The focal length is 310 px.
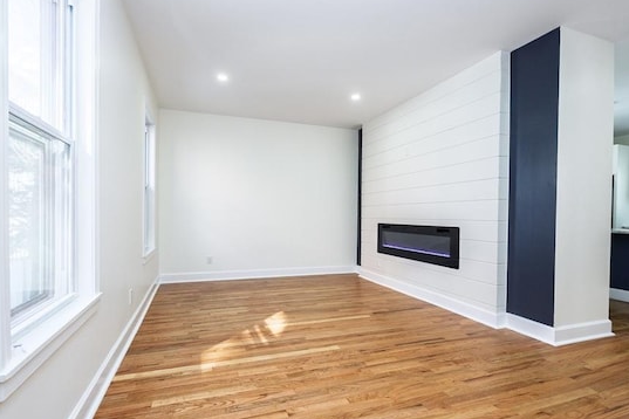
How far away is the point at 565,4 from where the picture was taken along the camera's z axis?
2436mm

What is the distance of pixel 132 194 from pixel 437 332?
10.0 feet

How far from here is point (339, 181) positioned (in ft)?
19.3

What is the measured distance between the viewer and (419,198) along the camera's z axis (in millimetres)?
4156

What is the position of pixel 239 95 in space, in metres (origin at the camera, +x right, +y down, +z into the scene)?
(-1.03, -1.56, 4.24)

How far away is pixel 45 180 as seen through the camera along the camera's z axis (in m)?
1.37

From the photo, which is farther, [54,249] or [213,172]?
[213,172]

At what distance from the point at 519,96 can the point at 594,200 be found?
117cm

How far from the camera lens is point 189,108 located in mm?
4791

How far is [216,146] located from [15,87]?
4.04 metres

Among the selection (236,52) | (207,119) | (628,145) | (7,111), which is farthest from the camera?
(628,145)

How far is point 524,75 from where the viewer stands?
9.96 ft

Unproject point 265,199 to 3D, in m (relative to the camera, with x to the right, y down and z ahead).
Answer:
(-0.87, -0.17, 5.39)

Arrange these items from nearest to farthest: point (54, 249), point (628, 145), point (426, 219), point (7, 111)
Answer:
point (7, 111)
point (54, 249)
point (426, 219)
point (628, 145)

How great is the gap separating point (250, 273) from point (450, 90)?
399 centimetres

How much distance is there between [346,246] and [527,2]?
4261mm

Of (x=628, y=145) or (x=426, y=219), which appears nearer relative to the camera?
(x=426, y=219)

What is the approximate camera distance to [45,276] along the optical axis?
1371 mm

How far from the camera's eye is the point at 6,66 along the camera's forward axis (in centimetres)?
93

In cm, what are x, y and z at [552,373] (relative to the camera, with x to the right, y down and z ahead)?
(166, 115, 220)

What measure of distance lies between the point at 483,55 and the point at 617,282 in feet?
12.0

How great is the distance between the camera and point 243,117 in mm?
5234

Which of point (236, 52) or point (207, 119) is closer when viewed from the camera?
point (236, 52)
